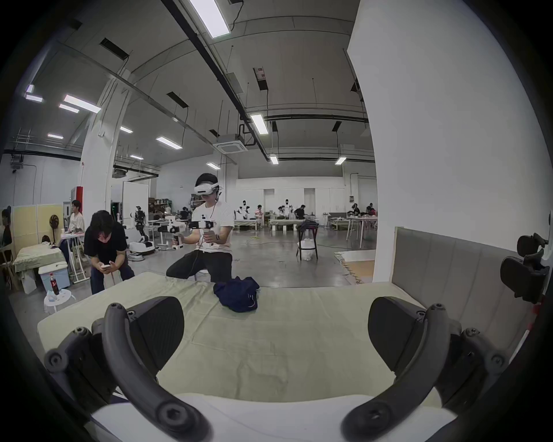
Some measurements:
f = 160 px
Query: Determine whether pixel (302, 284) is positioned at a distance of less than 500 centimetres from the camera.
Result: yes
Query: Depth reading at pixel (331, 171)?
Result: Pixel (331, 171) sits about 898 centimetres away.
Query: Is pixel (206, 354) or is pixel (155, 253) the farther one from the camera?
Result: Looks like pixel (155, 253).
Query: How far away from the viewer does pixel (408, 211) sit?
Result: About 89 centimetres from the camera.
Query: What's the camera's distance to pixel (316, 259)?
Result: Roughly 321 centimetres from the viewpoint.
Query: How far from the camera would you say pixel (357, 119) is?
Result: Pixel (357, 119) sits about 392 centimetres away.
